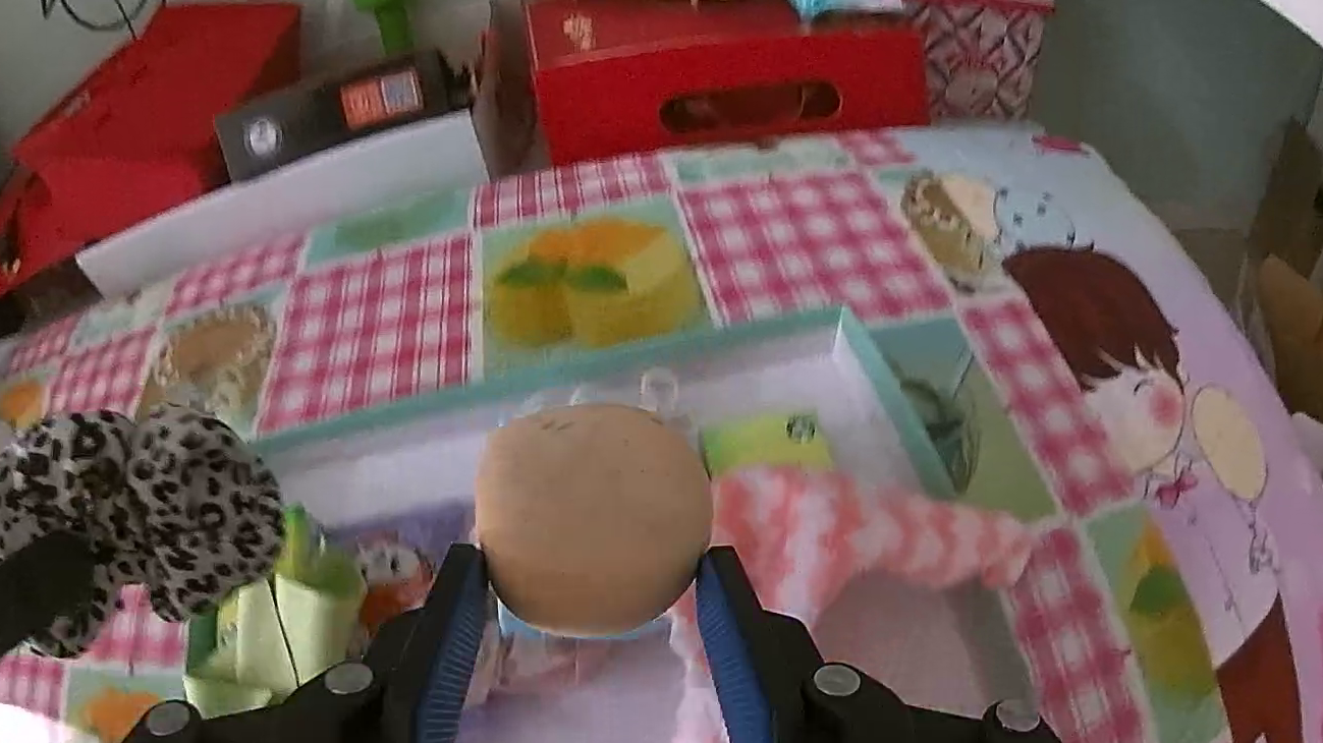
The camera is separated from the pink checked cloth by 14.8 cm.
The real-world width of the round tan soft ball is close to 4.4 cm.
